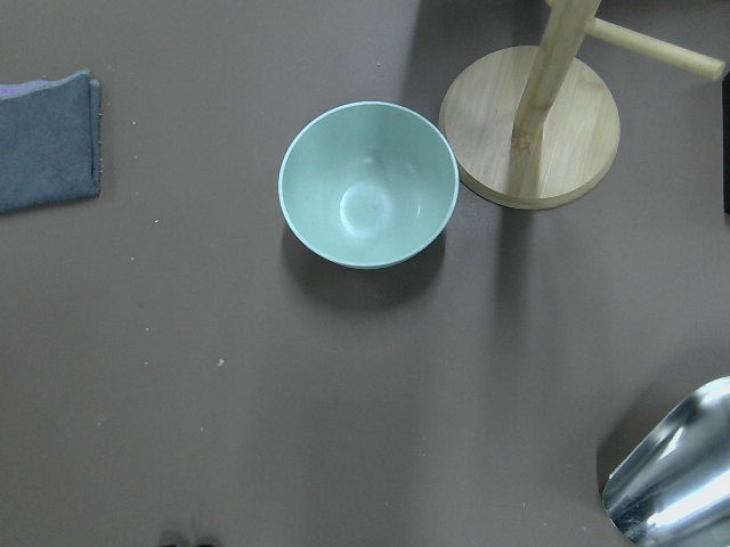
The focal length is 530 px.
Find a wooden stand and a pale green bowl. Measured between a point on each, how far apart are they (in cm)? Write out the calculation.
Wooden stand: pixel (528, 119), depth ≈ 41.7 cm
Pale green bowl: pixel (368, 176), depth ≈ 43.6 cm
Gap across the image ≈ 13.3 cm
Depth gap = 43.6 - 41.7 = 1.9 cm
Total distance = √(gap across the image² + depth gap²) = √(13.3² + 1.9²) = 13.4 cm
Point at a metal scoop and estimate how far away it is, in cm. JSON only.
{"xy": [667, 495], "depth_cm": 35.5}
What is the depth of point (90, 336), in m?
0.430
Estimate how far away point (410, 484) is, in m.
0.385
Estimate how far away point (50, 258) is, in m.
0.451
